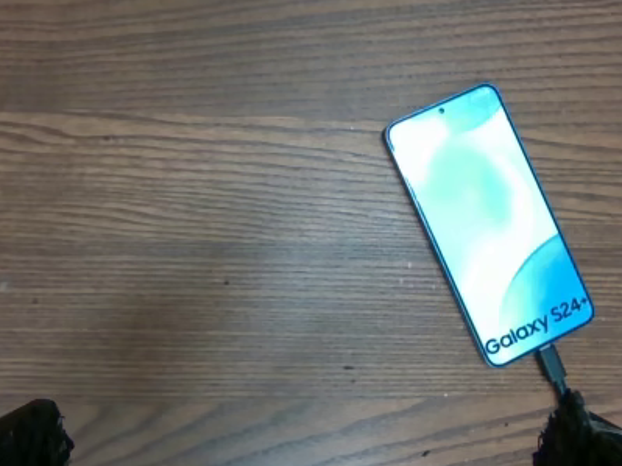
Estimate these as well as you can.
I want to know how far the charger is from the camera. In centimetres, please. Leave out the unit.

30

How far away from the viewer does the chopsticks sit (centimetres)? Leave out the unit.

Not in frame

